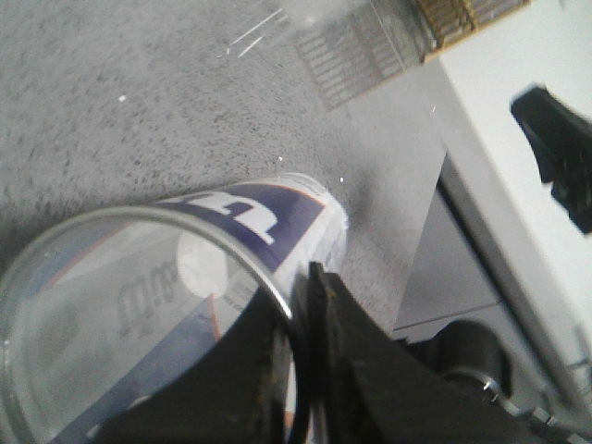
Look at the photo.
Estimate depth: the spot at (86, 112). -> 23.3 cm.
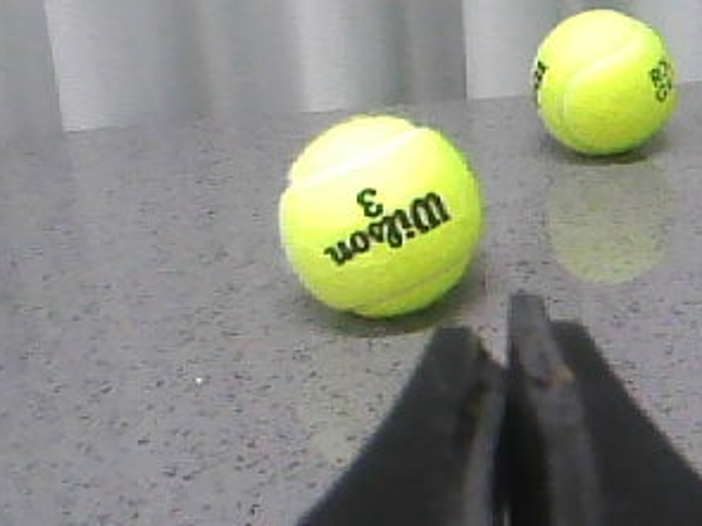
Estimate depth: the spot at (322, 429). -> 34.2 cm.
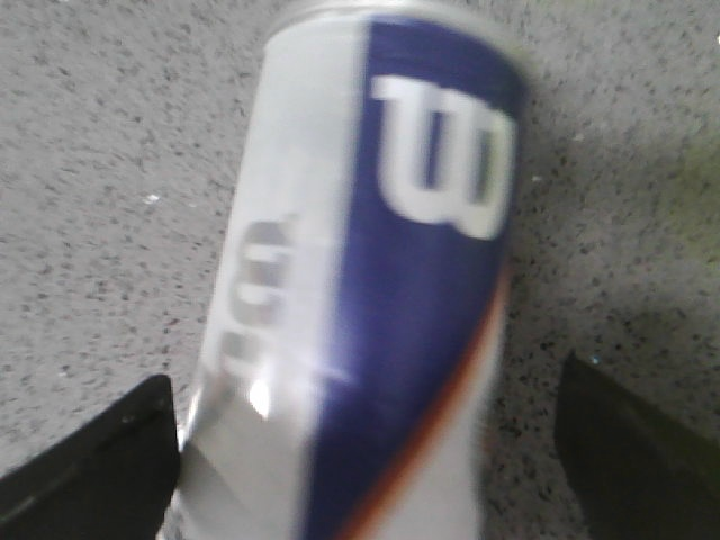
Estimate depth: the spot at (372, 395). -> 10.1 cm.
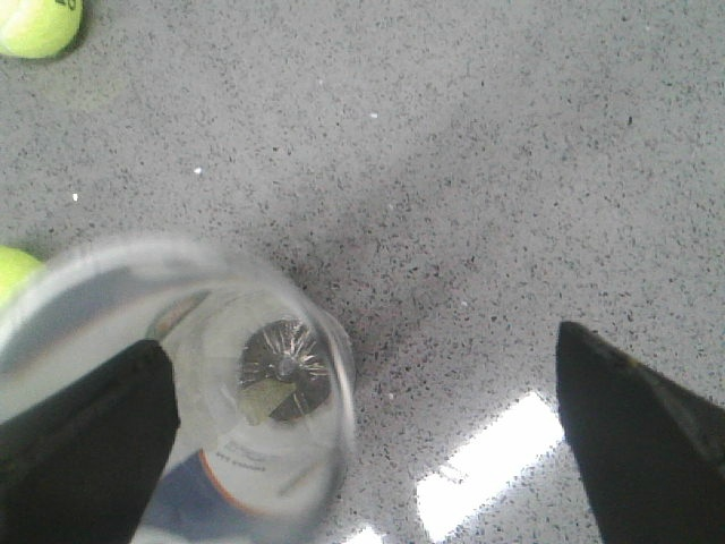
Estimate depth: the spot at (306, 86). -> 34.9 cm.
